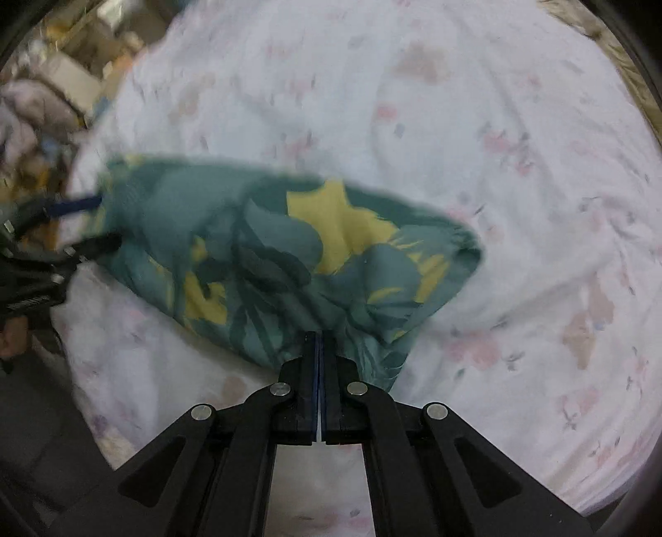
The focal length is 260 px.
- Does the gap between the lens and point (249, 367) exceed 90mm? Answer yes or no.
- yes
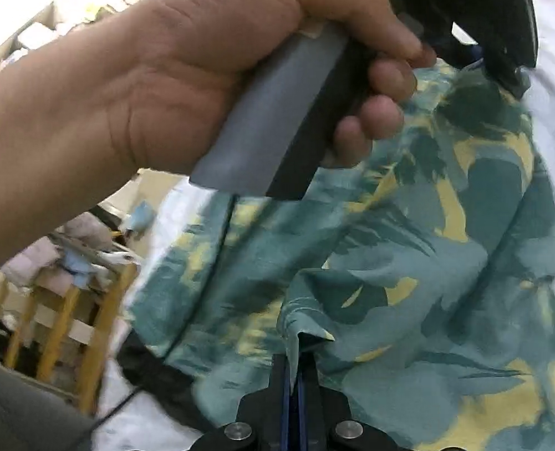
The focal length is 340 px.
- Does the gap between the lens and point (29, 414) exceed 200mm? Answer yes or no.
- yes
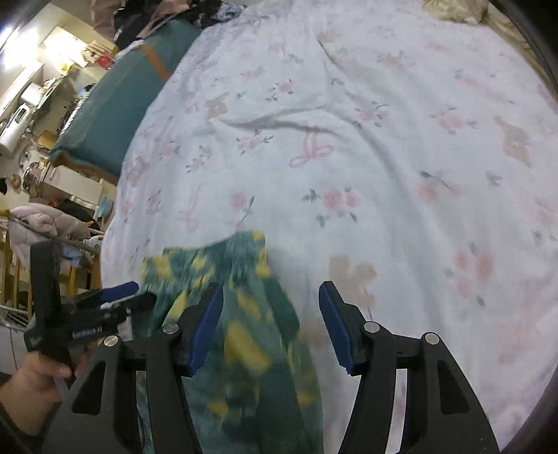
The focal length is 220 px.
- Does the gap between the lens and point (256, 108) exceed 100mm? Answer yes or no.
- yes
